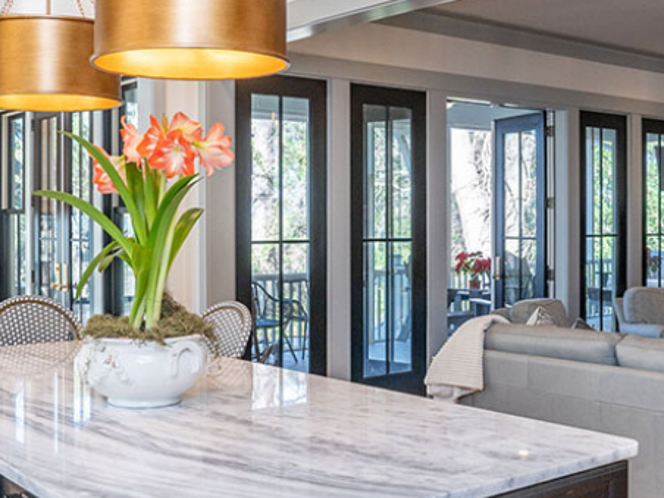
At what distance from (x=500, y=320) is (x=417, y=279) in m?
1.84

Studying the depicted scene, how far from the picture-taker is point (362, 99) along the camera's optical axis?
6.37 metres

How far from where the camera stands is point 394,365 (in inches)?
260

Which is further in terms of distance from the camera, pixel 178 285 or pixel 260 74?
pixel 178 285

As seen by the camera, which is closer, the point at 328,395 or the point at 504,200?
the point at 328,395

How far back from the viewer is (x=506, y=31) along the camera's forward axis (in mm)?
7238

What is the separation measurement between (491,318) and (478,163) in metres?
5.13

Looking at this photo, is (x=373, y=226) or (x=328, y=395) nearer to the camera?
(x=328, y=395)

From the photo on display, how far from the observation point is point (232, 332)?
4.06m

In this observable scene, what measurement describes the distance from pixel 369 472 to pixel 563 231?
20.9 feet

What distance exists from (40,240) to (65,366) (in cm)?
395

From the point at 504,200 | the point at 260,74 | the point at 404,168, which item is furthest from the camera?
the point at 504,200

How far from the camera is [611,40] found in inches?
307

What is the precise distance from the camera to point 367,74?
20.7ft

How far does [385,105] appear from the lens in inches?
256

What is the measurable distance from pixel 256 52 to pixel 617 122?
693cm

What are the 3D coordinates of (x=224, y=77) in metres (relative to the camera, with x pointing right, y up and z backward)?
(-0.26, 0.41, -2.37)

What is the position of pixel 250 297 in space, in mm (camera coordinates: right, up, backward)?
(-495, -296, -5862)

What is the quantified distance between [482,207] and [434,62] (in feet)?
9.99

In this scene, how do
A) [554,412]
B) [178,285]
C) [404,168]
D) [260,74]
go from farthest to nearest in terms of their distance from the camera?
[404,168], [178,285], [554,412], [260,74]

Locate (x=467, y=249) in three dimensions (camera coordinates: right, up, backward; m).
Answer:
(1.33, -0.01, -9.59)

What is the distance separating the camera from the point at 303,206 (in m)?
6.13

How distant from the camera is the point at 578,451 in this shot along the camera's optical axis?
1.92 meters
